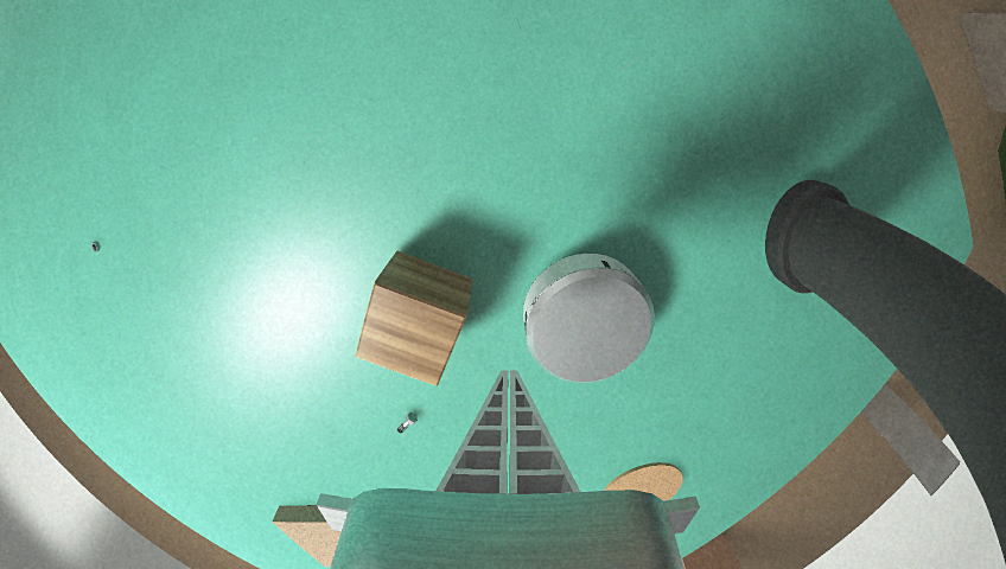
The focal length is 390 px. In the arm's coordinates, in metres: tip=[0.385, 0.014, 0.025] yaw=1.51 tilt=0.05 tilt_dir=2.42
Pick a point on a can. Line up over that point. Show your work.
Can: pixel (587, 318)
Where the gripper would land: (505, 300)
Error right in the picture ~ 0.050 m
Error up in the picture ~ 0.005 m, after correcting for the viewing angle (in raw pixels, the point is below the landing spot)
Picture right, in the arm's axes = (cos(yaw), sin(yaw)) = (cos(1.51), sin(1.51)) = (0.061, 0.998)
Picture up, in the arm's axes = (-sin(yaw), cos(yaw)) = (-0.998, 0.061)
Move = error right * picture right + error up * picture up = 0.050 * (0.061, 0.998) + 0.005 * (-0.998, 0.061) = (-0.002, 0.050) m
New position = tip + move = (0.385, 0.014) + (-0.002, 0.050) = (0.383, 0.064) m
Length of the move = sqrt((-0.002)**2 + 0.050**2) = 0.050 m
Lined up before the move (within 0.02 m)? 0.050 >= 0.02, so no
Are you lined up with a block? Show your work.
Block: pixel (414, 318)
Where the gripper would land: (505, 300)
Error right in the picture ~ -0.051 m
Error up in the picture ~ 0.016 m, after correcting for the viewing angle (in raw pixels, the point is below the landing spot)
Picture right, in the arm's axes = (cos(yaw), sin(yaw)) = (cos(1.51), sin(1.51)) = (0.061, 0.998)
Picture up, in the arm's axes = (-sin(yaw), cos(yaw)) = (-0.998, 0.061)
Move = error right * picture right + error up * picture up = -0.051 * (0.061, 0.998) + 0.016 * (-0.998, 0.061) = (-0.019, -0.050) m
New position = tip + move = (0.385, 0.014) + (-0.019, -0.050) = (0.366, -0.036) m
Length of the move = sqrt((-0.019)**2 + (-0.050)**2) = 0.053 m
Lined up (within 0.02 m)? 0.053 >= 0.02, so no
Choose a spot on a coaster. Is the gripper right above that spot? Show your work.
Coaster: pixel (650, 480)
Where the gripper would land: (505, 300)
Error right in the picture ~ 0.152 m
Error up in the picture ~ -0.210 m
Picture right, in the arm's axes = (cos(yaw), sin(yaw)) = (cos(1.51), sin(1.51)) = (0.061, 0.998)
Picture up, in the arm's axes = (-sin(yaw), cos(yaw)) = (-0.998, 0.061)
Move = error right * picture right + error up * picture up = 0.152 * (0.061, 0.998) + (-0.210) * (-0.998, 0.061) = (0.219, 0.139) m
New position = tip + move = (0.385, 0.014) + (0.219, 0.139) = (0.604, 0.153) m
Length of the move = sqrt(0.219**2 + 0.139**2) = 0.259 m
Lined up (within 0.02 m)? 0.259 >= 0.02, so no
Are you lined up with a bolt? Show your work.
Bolt: pixel (407, 422)
Where the gripper would land: (505, 300)
Error right in the picture ~ -0.081 m
Error up in the picture ~ -0.108 m
Picture right, in the arm's axes = (cos(yaw), sin(yaw)) = (cos(1.51), sin(1.51)) = (0.061, 0.998)
Picture up, in the arm's axes = (-sin(yaw), cos(yaw)) = (-0.998, 0.061)
Move = error right * picture right + error up * picture up = -0.081 * (0.061, 0.998) + (-0.108) * (-0.998, 0.061) = (0.103, -0.087) m
New position = tip + move = (0.385, 0.014) + (0.103, -0.087) = (0.488, -0.073) m
Length of the move = sqrt(0.103**2 + (-0.087)**2) = 0.135 m
Lined up (within 0.02 m)? 0.135 >= 0.02, so no
